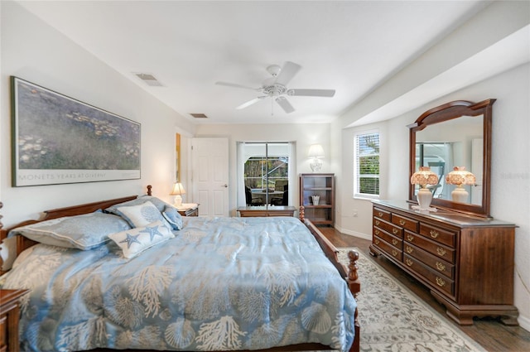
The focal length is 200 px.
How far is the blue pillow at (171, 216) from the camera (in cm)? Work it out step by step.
Edges: (164, 206), (181, 228)
Actual span ≈ 33.3 cm
Apparent span = √((181 - 164)² + (228 - 206)²) = 28 px
Depth = focal length × actual span / apparent span = 200 × 33.3 / 28 = 237.9 cm
